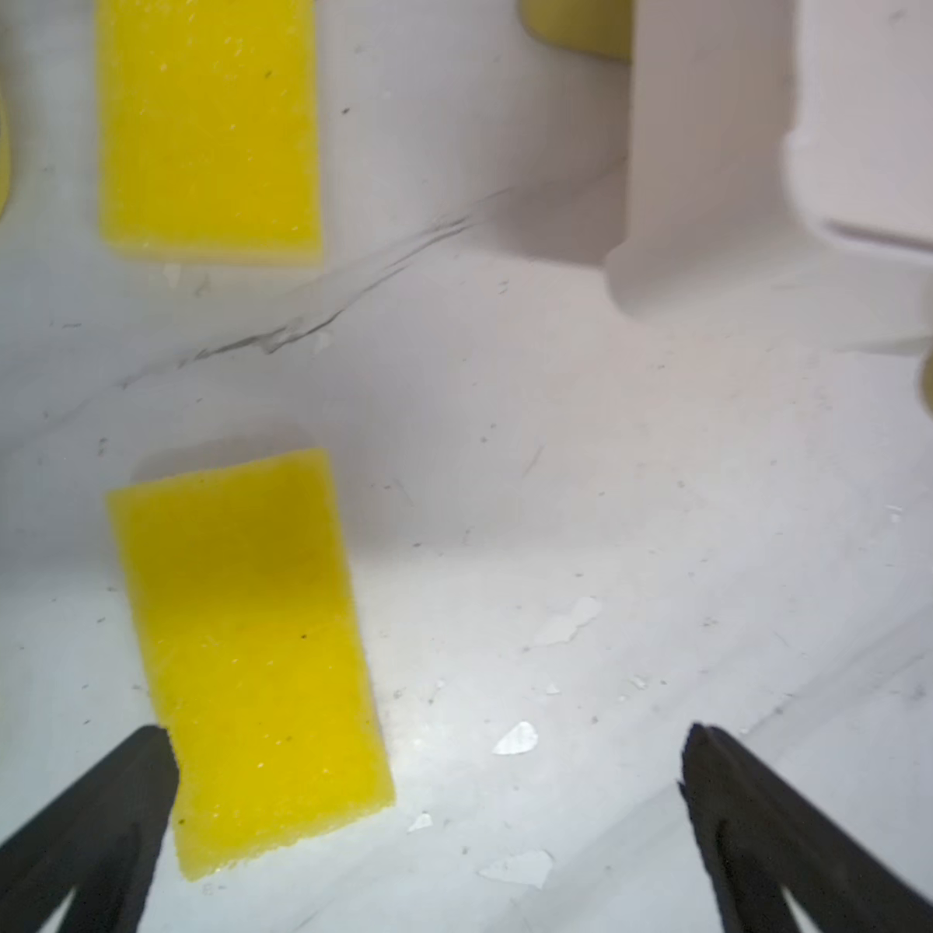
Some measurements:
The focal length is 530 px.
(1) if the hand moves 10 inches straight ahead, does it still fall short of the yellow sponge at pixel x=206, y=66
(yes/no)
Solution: no
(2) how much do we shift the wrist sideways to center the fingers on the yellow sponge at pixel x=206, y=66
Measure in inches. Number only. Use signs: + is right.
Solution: -3.0
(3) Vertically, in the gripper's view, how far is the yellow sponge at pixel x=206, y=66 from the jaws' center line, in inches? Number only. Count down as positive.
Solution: -4.6
